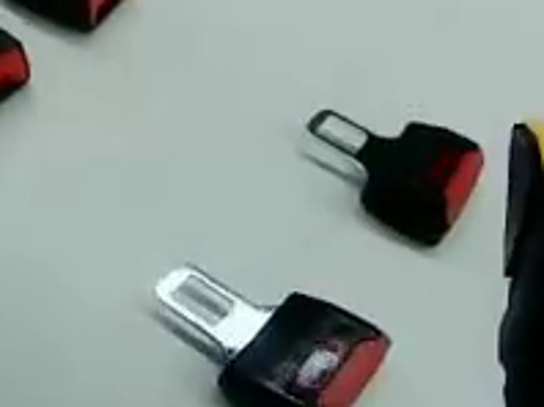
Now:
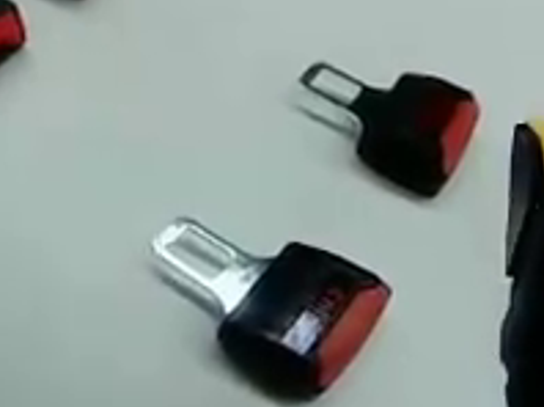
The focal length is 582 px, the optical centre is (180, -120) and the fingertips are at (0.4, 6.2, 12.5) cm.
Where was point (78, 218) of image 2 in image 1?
[81, 258]
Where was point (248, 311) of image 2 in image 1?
[250, 357]
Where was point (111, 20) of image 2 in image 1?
[117, 57]
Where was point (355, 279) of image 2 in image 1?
[356, 329]
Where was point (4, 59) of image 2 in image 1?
[8, 95]
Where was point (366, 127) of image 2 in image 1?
[371, 176]
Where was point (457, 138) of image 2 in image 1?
[461, 189]
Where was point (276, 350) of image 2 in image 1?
[275, 397]
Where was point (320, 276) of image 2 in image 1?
[321, 326]
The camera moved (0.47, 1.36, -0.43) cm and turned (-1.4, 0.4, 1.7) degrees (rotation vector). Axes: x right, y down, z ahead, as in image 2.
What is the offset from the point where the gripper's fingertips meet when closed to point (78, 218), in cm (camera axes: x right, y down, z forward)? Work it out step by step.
Match in image 1: (81, 258)
Lens distortion: too large to triangulate
Depth by eye ~ 21.1 cm
Right of the camera ~ -4.3 cm
Down from the camera ~ 14.1 cm
From the fingertips = (right, down, depth) - fingertips = (-4.3, 14.1, 21.1) - (0.4, 6.2, 12.5) = (-4.7, 7.9, 8.6) cm
Between the fingers? no
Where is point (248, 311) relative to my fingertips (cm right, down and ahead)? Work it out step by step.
Match in image 1: (250, 357)
Lens distortion: too large to triangulate
Depth by eye ~ 15.1 cm
Right of the camera ~ 2.2 cm
Down from the camera ~ 14.1 cm
From the fingertips = (right, down, depth) - fingertips = (2.2, 14.1, 15.1) - (0.4, 6.2, 12.5) = (1.8, 7.9, 2.6) cm
Between the fingers? no
